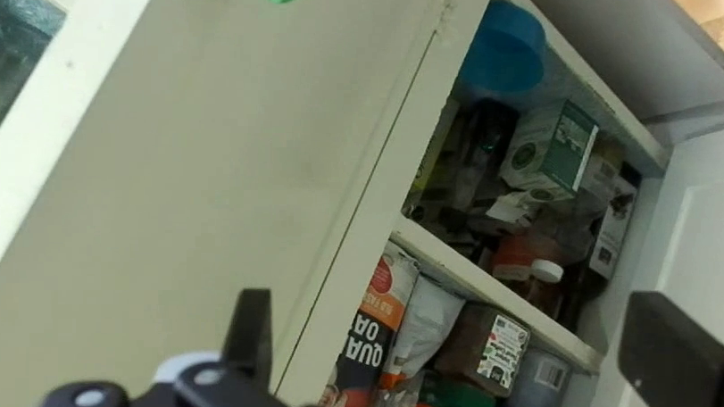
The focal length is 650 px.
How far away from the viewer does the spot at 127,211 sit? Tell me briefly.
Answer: The camera is 218 mm from the spot at 127,211.
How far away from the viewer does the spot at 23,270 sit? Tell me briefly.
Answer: The camera is 174 mm from the spot at 23,270.
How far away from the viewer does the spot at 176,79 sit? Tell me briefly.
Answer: The camera is 221 mm from the spot at 176,79.
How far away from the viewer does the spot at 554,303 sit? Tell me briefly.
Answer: The camera is 914 mm from the spot at 554,303.
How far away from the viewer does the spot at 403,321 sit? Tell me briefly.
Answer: The camera is 713 mm from the spot at 403,321.
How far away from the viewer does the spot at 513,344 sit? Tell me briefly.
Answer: The camera is 757 mm from the spot at 513,344.
